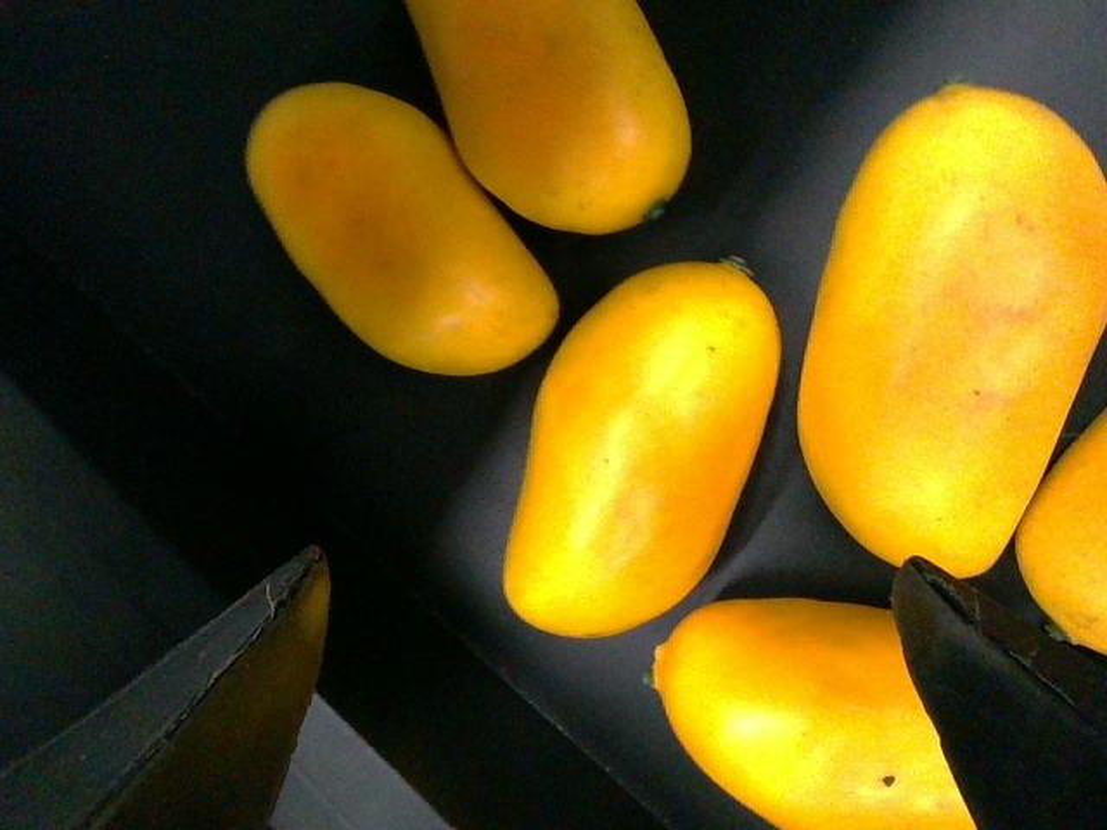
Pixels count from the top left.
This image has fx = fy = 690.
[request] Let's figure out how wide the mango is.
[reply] approx. 6.1 cm
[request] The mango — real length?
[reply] approx. 11.1 cm
